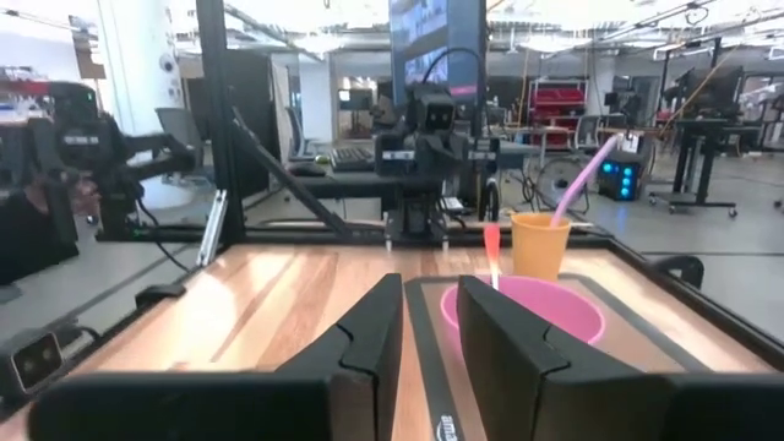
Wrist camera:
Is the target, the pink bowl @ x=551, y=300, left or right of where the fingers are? right
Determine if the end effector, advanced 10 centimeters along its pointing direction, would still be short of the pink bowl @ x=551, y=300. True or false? true
